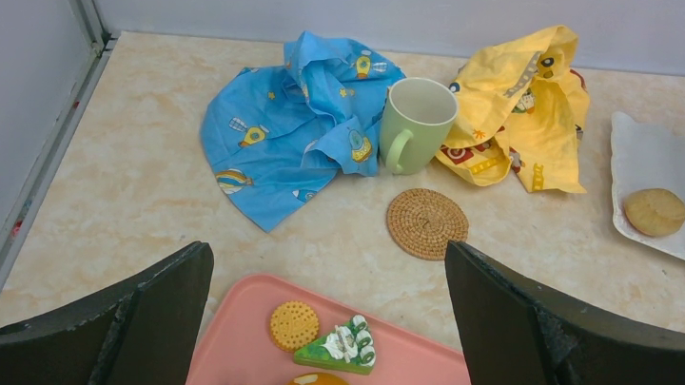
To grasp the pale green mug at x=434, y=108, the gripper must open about 75 mm.
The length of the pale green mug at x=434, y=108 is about 116 mm.
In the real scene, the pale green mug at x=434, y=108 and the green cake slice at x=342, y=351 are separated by 302 mm, point to point.
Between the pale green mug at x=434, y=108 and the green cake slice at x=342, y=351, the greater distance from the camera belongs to the pale green mug.
